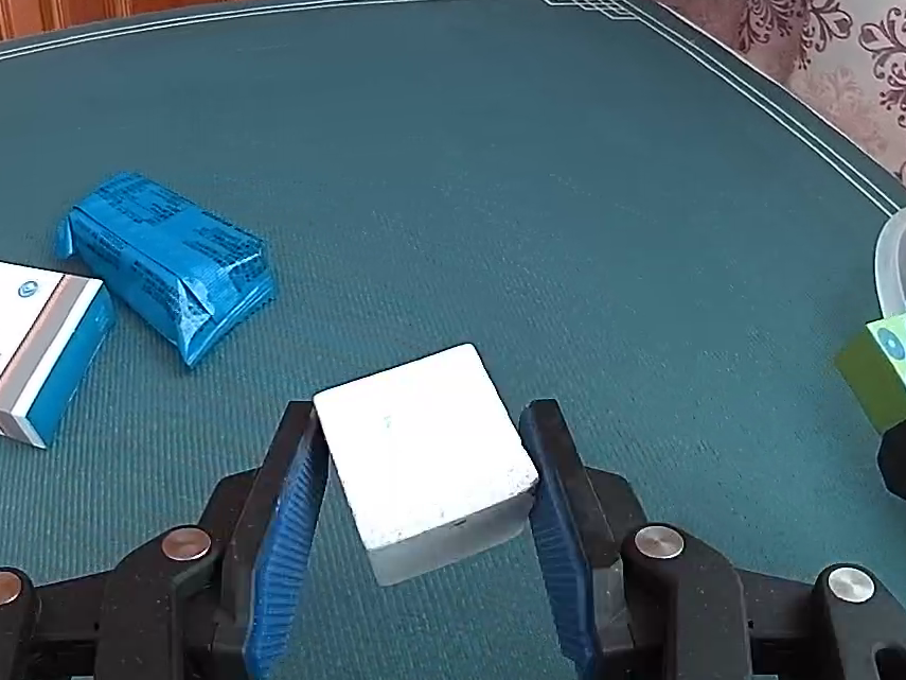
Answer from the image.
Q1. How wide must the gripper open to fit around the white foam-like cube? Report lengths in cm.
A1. 3

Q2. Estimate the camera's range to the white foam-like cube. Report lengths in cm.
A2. 10

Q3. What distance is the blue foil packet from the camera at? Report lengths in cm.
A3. 22

